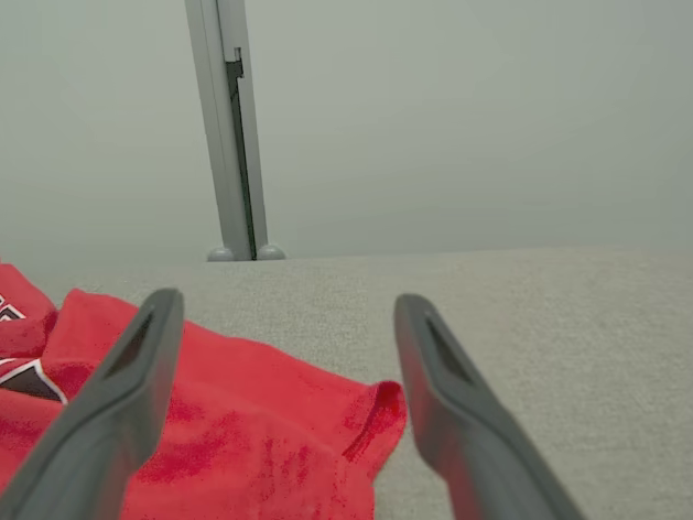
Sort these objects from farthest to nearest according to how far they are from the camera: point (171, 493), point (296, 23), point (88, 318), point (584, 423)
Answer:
point (296, 23) > point (88, 318) > point (584, 423) > point (171, 493)

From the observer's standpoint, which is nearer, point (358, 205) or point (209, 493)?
point (209, 493)

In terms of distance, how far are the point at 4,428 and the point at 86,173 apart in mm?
534

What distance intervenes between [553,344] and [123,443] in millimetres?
288

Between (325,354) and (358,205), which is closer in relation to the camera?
(325,354)

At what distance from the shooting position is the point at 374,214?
2.331 feet

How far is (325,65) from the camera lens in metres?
0.63

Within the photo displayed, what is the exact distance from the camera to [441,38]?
0.62 meters

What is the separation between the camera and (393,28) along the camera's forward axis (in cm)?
61.3

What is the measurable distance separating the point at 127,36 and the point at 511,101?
1.482 feet

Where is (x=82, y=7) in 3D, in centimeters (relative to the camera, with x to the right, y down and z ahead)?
(-30.2, -29.0, 59.5)

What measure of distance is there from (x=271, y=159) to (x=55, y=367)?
482mm

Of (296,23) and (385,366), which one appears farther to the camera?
(296,23)

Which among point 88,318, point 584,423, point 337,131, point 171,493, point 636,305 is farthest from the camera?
point 337,131

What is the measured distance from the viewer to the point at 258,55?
624mm

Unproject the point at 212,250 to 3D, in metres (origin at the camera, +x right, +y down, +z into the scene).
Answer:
(-0.186, -0.014, 0.731)

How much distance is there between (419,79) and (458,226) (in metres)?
0.19

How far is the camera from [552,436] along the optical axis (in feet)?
0.83

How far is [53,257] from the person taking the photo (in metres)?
0.73

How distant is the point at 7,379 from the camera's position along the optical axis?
0.746ft

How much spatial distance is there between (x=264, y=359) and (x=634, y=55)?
0.57m

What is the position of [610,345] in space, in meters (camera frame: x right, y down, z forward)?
(0.149, 0.049, 0.318)

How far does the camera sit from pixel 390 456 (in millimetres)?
241
